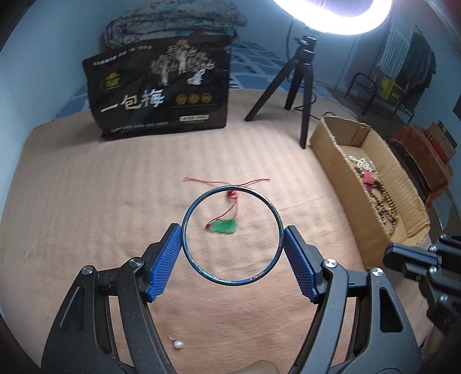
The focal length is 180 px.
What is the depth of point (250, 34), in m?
1.104
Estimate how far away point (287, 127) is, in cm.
33.8
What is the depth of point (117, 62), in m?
0.179
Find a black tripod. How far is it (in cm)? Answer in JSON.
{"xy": [301, 61], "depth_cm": 23.0}
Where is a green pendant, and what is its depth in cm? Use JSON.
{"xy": [226, 226], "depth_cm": 19.8}
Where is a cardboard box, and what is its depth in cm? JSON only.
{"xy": [367, 225], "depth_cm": 17.5}
